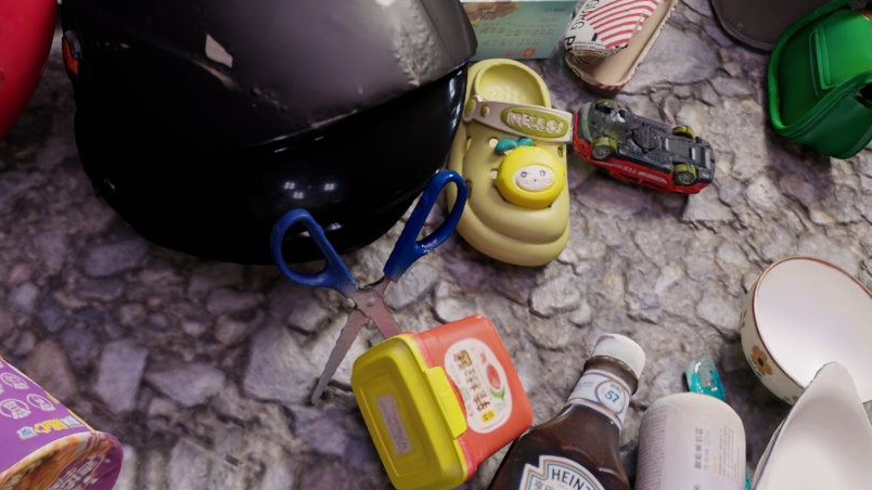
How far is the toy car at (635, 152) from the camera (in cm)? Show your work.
Edge pixels: (573, 124), (714, 175)
True size parallel to the image plane ~ 11.9 cm
Size in the image = sqrt((714 - 573)**2 + (175 - 124)**2) = 150 px
Focal length ~ 1000 px
Distance = focal length * true size / size in the image = 1000 * 11.9 / 150 = 79.3 cm
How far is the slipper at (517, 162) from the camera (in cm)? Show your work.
Edge pixels: (510, 59), (508, 264)
True size parallel to the image plane ~ 15.1 cm
Size in the image = sqrt((510 - 508)**2 + (264 - 59)**2) = 205 px
Distance = focal length * true size / size in the image = 1000 * 15.1 / 205 = 73.7 cm
